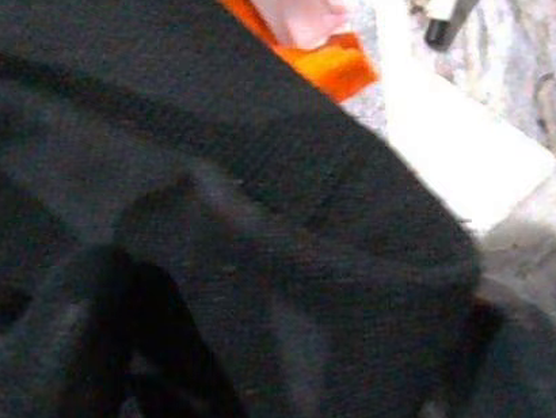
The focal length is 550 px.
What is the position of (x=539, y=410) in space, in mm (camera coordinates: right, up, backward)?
(31, -24, -66)

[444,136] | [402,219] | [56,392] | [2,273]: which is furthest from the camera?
[444,136]

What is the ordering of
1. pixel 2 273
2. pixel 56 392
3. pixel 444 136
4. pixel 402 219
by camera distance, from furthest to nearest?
pixel 444 136
pixel 2 273
pixel 402 219
pixel 56 392

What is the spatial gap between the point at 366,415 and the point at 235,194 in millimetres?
36

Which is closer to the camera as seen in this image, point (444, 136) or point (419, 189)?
point (419, 189)

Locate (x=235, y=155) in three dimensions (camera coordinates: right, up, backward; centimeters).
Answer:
(-0.7, 0.8, -8.8)

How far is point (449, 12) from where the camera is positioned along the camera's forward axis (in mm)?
744

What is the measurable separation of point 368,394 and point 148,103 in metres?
0.06

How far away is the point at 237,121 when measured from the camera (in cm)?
8.8

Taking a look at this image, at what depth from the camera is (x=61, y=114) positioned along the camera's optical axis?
0.290ft

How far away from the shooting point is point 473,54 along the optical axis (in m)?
0.77

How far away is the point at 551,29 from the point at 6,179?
2.661 ft

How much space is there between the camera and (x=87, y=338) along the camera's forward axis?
71 millimetres

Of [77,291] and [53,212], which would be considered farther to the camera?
[53,212]

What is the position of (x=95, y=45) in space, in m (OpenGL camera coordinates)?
(-0.030, 0.027, -0.090)

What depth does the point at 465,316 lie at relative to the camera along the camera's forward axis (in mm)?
75

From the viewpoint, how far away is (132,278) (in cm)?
9.0

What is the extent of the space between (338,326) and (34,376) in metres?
0.04

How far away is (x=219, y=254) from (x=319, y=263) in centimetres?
1.6

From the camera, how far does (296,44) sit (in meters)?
0.17

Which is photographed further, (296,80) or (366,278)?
(296,80)

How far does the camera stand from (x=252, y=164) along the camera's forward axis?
8.7 centimetres
